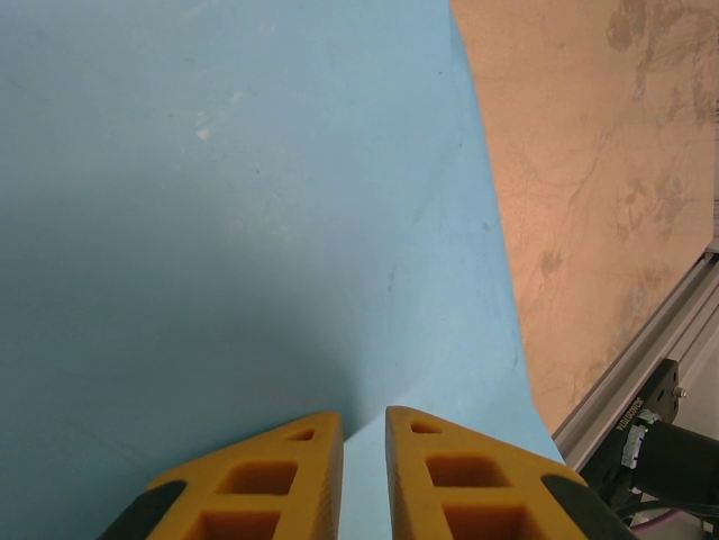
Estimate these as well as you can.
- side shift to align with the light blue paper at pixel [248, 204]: left by 0.02 m
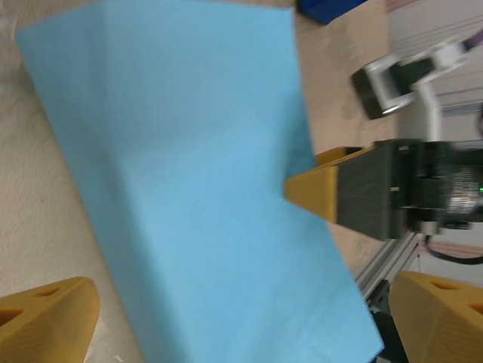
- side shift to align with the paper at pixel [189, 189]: left by 0.03 m
